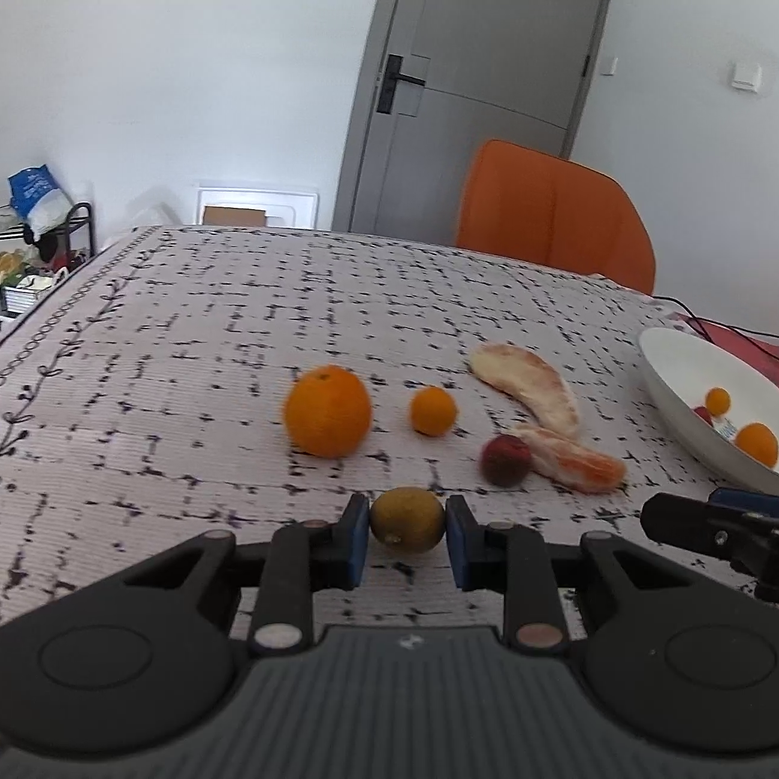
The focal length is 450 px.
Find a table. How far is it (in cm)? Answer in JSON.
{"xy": [175, 335], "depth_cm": 25.2}
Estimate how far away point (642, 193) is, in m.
1.18
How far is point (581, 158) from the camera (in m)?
1.49
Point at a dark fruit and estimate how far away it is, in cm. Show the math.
Pixel: (505, 459)
Opposite edges: (487, 482), (522, 441)
Size in the image = √((522 - 487)² + (482 - 441)²) = 54 px
True size ≈ 2.6 cm
Distance = focal length · true size / size in the image = 450 · 2.6 / 54 = 21.7 cm
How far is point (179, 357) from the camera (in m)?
0.23
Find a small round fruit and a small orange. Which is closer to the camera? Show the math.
Small round fruit: at (407, 519), depth ≈ 13.1 cm
Small orange: at (434, 410), depth ≈ 22.5 cm
Depths: 13.1 < 22.5
Closer: small round fruit
